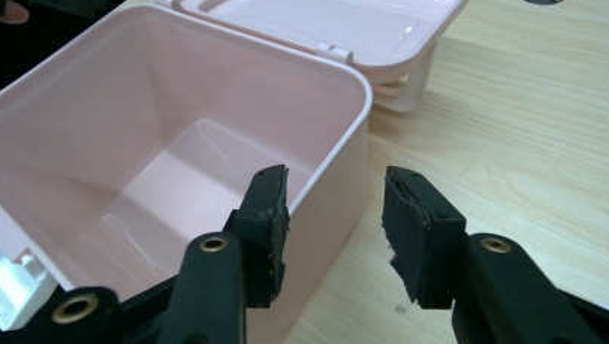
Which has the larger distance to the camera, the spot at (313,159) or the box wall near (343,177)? The spot at (313,159)
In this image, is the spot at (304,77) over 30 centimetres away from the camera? No
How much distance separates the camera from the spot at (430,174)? Around 27.1 centimetres
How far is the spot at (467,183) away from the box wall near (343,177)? Around 14.2 centimetres
